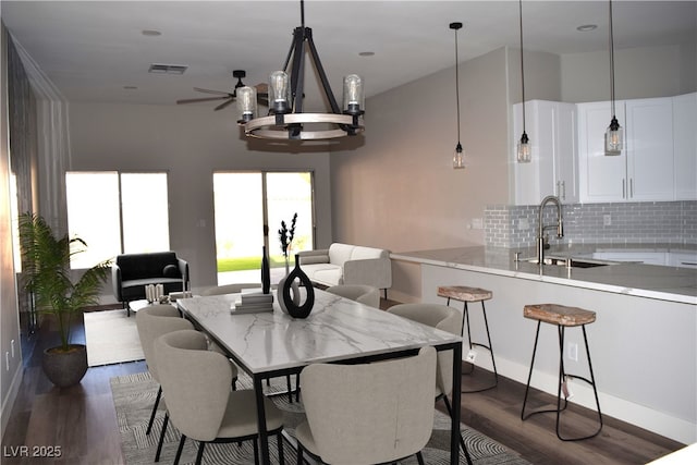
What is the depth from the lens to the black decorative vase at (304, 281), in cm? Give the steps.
Opposite edges: (297, 254), (297, 319)
Physical span across the line of sight ≈ 37.5 cm
Span in the image = 319 − 254 = 65 px
Focal length ≈ 580 px
Distance from the camera = focal length × physical span / span in the image = 580 × 37.5 / 65 = 334.6 cm
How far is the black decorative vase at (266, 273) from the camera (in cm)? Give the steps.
Opposite edges: (266, 246), (265, 294)
Physical span across the line of sight ≈ 31.9 cm
Span in the image = √((266 − 265)² + (294 − 246)²) = 48 px
Distance from the camera = focal length × physical span / span in the image = 580 × 31.9 / 48 = 385.5 cm
